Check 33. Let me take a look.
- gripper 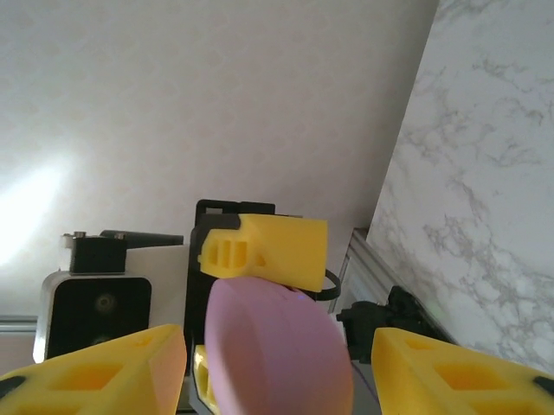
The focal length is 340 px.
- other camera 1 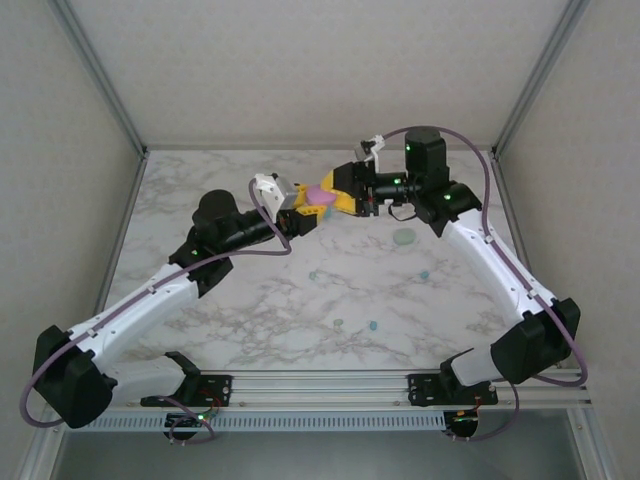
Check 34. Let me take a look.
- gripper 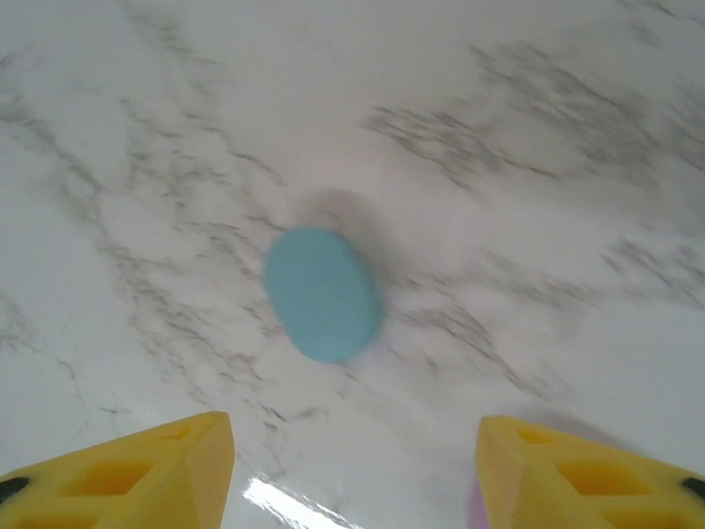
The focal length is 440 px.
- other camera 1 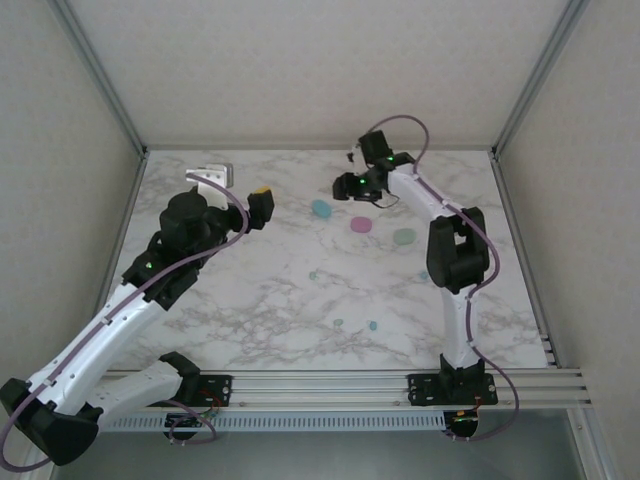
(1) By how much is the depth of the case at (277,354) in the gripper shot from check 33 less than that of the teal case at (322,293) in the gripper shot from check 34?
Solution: 10.2 centimetres
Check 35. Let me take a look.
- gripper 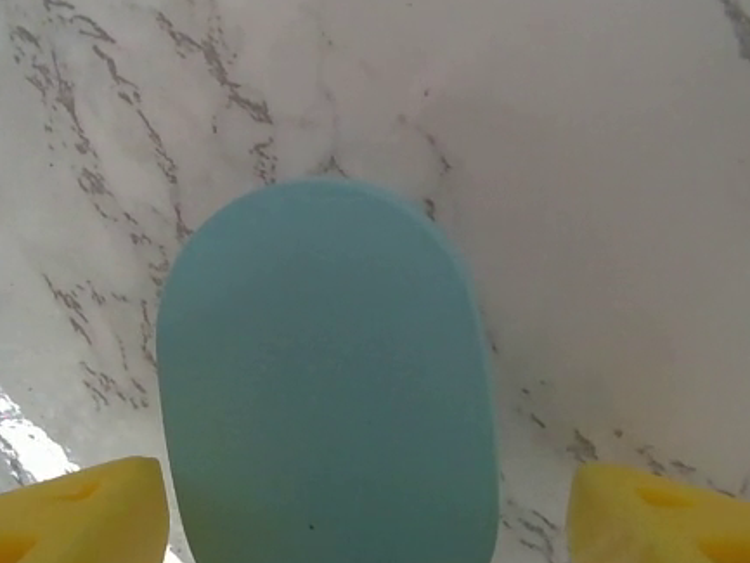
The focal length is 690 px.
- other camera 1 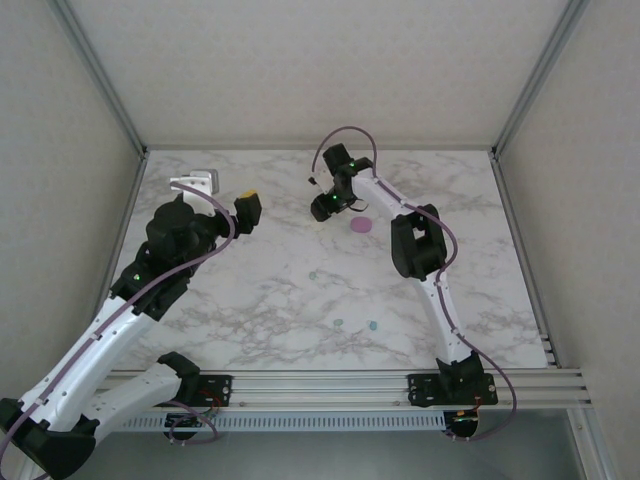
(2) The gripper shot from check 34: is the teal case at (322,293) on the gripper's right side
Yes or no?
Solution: no
